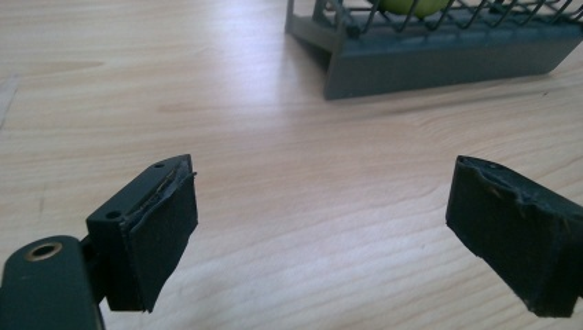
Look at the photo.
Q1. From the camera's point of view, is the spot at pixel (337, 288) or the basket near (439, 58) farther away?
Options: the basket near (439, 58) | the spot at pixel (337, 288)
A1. the basket near (439, 58)

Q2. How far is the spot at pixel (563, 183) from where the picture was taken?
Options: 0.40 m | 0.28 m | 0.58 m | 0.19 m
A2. 0.19 m

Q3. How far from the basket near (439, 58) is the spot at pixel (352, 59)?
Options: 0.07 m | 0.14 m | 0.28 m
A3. 0.07 m

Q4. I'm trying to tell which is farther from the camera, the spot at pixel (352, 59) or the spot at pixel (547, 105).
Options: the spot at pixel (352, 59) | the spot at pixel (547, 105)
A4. the spot at pixel (547, 105)

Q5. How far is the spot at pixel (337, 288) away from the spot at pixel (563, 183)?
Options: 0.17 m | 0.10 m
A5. 0.17 m

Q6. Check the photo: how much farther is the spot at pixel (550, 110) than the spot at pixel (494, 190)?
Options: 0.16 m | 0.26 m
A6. 0.16 m

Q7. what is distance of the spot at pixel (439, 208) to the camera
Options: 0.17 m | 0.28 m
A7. 0.17 m

